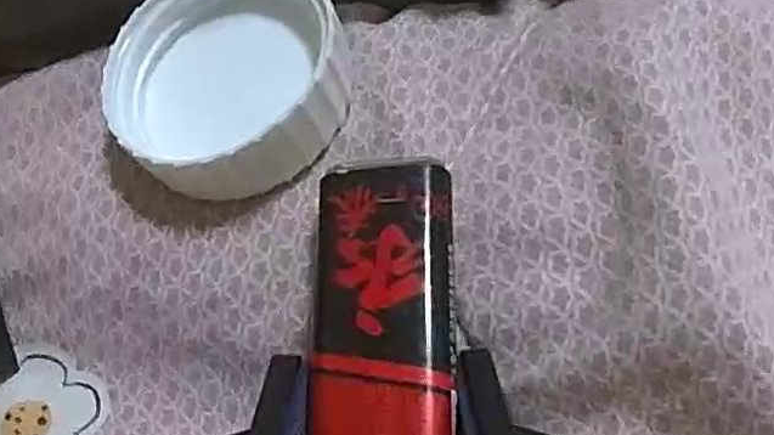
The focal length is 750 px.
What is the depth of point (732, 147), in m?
0.123
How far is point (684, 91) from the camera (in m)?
0.129
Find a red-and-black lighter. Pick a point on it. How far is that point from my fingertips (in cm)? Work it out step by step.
Where the fingertips would meet: pixel (391, 390), depth ≈ 12.9 cm
Red-and-black lighter: pixel (380, 335), depth ≈ 11.2 cm
Ahead = object depth - fingertip depth = 11.2 - 12.9 = -1.7 cm
Right of the fingertips ≈ -0.2 cm
Down from the fingertips ≈ -1.4 cm
Distance = √(ahead² + right² + down²) = √((-1.7)² + (-0.2)² + (-1.4)²) = 2.2 cm
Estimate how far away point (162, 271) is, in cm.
14.0
